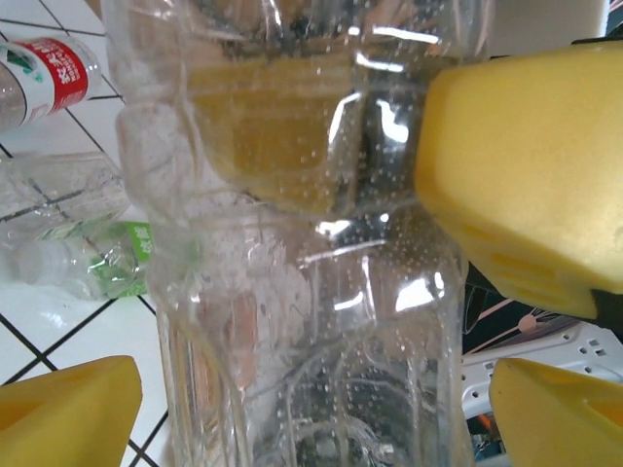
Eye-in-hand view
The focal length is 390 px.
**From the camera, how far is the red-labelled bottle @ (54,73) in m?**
0.336 meters.

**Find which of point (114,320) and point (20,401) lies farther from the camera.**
Point (114,320).

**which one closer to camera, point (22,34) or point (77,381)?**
Point (77,381).

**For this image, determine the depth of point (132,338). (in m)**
0.330 meters.

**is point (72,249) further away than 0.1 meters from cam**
Yes.

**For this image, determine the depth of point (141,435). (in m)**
0.292 meters.

